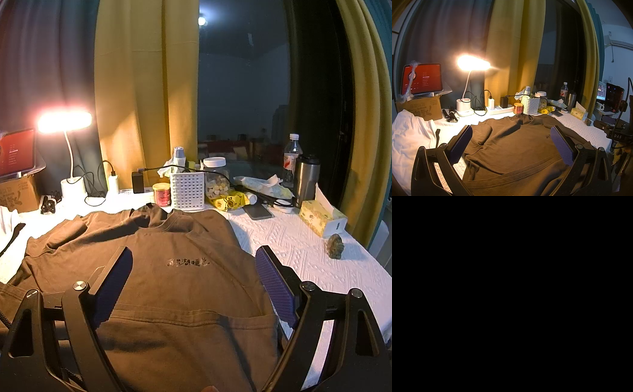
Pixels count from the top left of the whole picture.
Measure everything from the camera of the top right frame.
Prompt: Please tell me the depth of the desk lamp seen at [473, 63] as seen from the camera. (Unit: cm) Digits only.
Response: 35.7

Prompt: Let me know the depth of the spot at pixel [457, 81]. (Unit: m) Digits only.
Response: 0.451

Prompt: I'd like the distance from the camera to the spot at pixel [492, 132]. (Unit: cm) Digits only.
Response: 36.6

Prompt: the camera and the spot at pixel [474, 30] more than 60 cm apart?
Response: No

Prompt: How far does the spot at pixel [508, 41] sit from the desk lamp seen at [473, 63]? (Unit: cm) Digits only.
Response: 23.7

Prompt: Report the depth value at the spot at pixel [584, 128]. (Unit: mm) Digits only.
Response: 414

